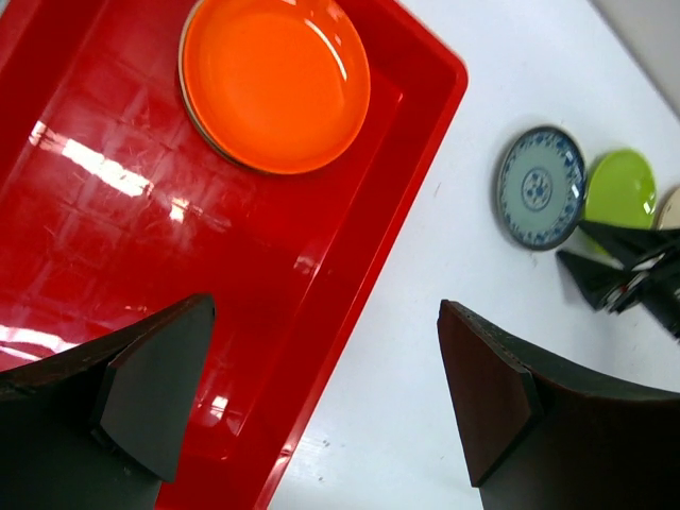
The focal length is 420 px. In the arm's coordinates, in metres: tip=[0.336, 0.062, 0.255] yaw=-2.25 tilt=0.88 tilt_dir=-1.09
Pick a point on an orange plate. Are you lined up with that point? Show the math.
Orange plate: pixel (274, 74)
Where the gripper would land if it went straight down: (217, 253)
Offset right in the picture ≈ 0.039 m
Offset up in the picture ≈ 0.144 m
Picture right, in the arm's axes = (cos(yaw), sin(yaw)) = (cos(-2.25), sin(-2.25)) = (-0.628, -0.778)
Picture up, in the arm's axes = (-sin(yaw), cos(yaw)) = (0.778, -0.628)
Move = offset right × picture right + offset up × picture up = 0.039 × (-0.628, -0.778) + 0.144 × (0.778, -0.628) = (0.088, -0.121) m
New position = tip + move = (0.336, 0.062) + (0.088, -0.121) = (0.424, -0.059) m
Length of the move = √(0.088² + (-0.121)²) = 0.150 m
Lined up (within 0.02 m)? 0.150 ≥ 0.02, so no
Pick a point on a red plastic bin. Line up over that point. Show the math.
Red plastic bin: pixel (125, 218)
Where the gripper would land if it went straight down: (217, 253)
Offset right in the picture ≈ -0.071 m
Offset up in the picture ≈ 0.030 m
Picture right, in the arm's axes = (cos(yaw), sin(yaw)) = (cos(-2.25), sin(-2.25)) = (-0.628, -0.778)
Picture up, in the arm's axes = (-sin(yaw), cos(yaw)) = (0.778, -0.628)
Move = offset right × picture right + offset up × picture up = -0.071 × (-0.628, -0.778) + 0.030 × (0.778, -0.628) = (0.068, 0.036) m
New position = tip + move = (0.336, 0.062) + (0.068, 0.036) = (0.404, 0.098) m
Length of the move = √(0.068² + 0.036²) = 0.077 m
Lined up to begin with (within 0.02 m)? 0.077 ≥ 0.02, so no
